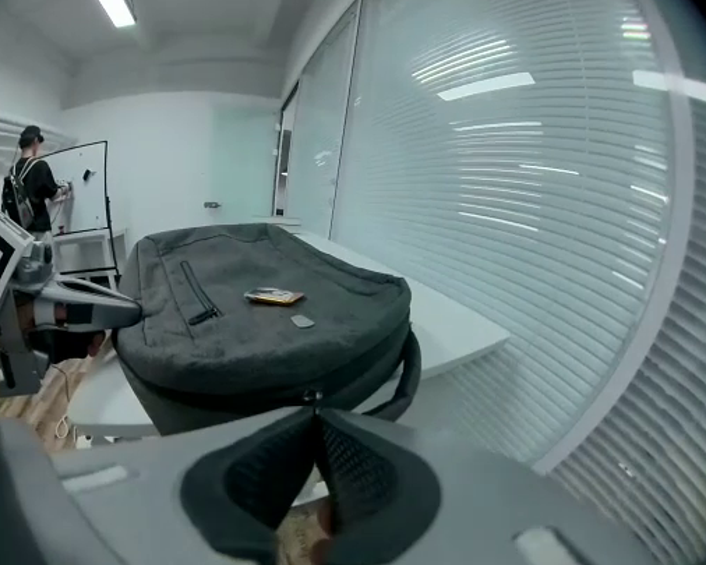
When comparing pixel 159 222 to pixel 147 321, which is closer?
pixel 147 321

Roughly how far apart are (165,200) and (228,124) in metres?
1.292

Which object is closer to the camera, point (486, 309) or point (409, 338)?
point (409, 338)

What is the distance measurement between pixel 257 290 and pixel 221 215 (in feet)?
9.576

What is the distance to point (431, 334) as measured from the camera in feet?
1.013

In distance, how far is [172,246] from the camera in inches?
11.24

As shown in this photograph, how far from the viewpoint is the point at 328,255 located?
393 millimetres

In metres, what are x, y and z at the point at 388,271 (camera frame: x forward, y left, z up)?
(0.646, -0.108, 0.034)

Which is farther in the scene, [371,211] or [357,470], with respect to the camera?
[371,211]

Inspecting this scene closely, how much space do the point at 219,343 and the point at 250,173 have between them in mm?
3063

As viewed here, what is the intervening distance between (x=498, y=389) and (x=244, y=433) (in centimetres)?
52.2

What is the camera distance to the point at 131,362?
86 mm

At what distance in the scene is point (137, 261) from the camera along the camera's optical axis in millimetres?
222

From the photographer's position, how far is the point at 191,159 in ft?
6.780

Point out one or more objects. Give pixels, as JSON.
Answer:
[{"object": "person", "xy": [35, 179]}]

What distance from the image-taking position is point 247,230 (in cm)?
41.2

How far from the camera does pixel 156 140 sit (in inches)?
68.84

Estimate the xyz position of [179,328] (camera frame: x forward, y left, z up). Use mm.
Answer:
(157, 165, -41)
